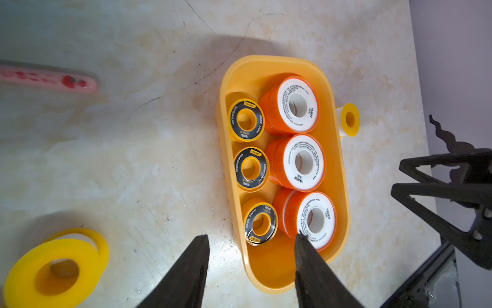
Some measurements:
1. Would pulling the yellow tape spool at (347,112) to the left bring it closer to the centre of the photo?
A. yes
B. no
A. yes
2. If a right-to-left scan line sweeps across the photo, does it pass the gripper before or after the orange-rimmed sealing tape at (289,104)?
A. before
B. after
B. after
